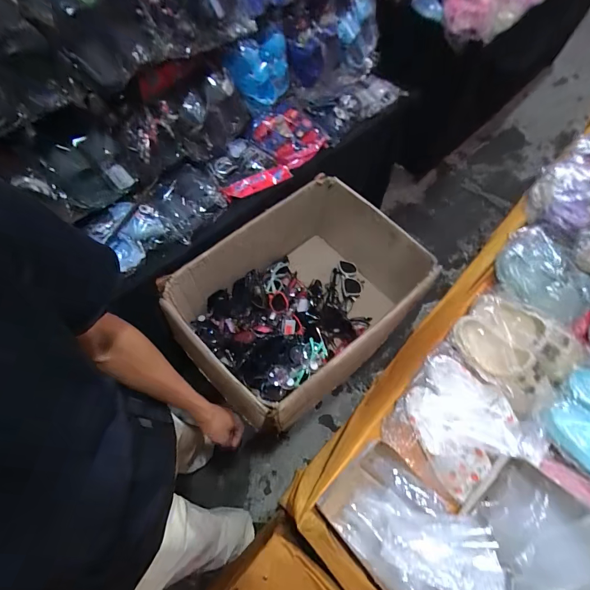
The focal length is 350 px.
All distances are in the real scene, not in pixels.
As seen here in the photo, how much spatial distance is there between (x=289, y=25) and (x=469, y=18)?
2.726 feet

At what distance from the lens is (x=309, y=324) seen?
0.848m

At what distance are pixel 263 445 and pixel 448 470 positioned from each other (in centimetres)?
84.5

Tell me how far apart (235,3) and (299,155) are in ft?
1.196

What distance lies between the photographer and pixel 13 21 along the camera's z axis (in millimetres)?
496

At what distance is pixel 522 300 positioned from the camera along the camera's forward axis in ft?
2.492

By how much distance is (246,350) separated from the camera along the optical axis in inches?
29.76

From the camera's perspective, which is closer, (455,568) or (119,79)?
(455,568)

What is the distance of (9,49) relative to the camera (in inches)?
18.98

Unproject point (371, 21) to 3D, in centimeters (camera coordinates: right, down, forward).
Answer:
(21.3, -76.3, 96.2)

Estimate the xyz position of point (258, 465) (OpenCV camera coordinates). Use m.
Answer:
(-0.135, 0.634, 1.287)

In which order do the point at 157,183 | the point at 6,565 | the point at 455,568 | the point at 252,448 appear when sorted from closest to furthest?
the point at 6,565, the point at 455,568, the point at 157,183, the point at 252,448

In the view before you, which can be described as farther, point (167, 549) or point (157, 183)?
point (157, 183)

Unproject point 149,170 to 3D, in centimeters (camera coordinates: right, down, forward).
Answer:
(-36.0, -30.7, 85.4)

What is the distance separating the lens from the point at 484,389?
69.1 centimetres

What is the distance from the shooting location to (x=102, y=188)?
795mm

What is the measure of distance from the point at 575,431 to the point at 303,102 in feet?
3.345

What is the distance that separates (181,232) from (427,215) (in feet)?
4.389

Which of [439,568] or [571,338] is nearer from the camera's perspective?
[439,568]

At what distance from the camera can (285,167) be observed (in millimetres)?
956

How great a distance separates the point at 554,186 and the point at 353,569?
0.961 metres

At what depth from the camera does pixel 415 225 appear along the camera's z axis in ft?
5.769

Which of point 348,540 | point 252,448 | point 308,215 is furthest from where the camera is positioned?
point 252,448
